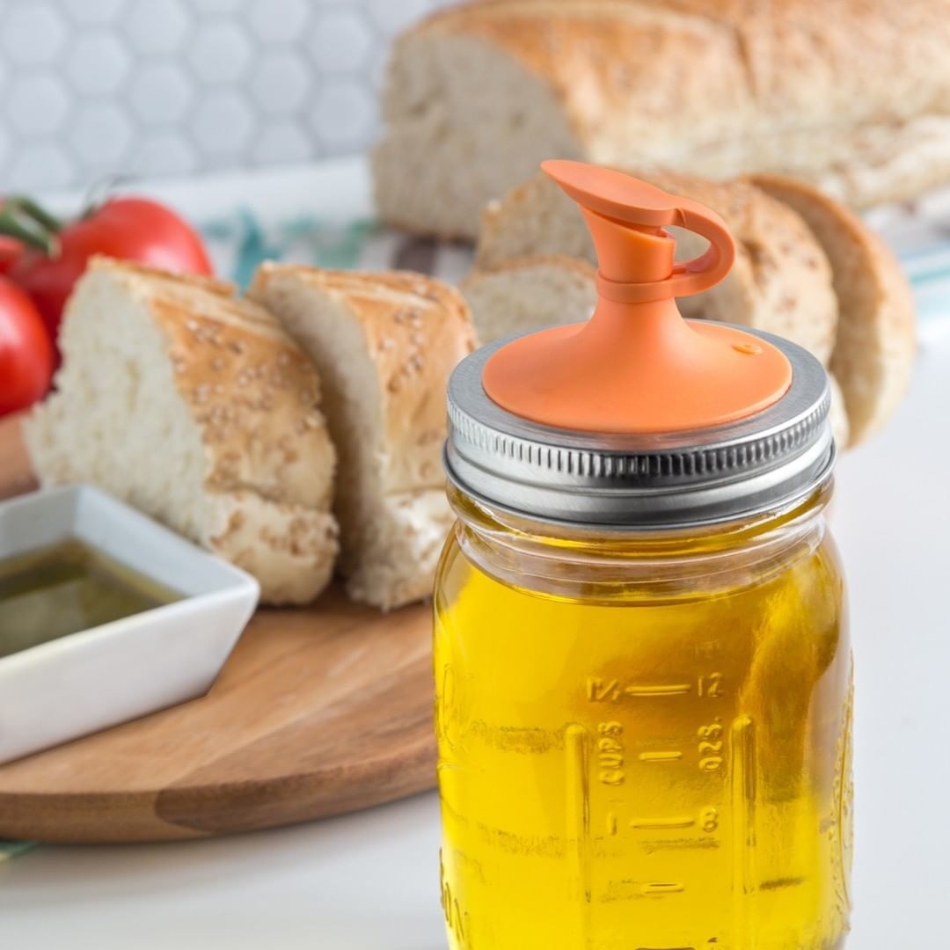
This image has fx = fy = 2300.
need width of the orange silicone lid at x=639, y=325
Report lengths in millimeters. 50 mm
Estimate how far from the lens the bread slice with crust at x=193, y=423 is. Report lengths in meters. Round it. 0.54 m
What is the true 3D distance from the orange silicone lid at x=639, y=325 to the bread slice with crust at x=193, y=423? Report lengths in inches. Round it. 6 in
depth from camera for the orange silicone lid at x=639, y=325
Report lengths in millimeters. 404 mm
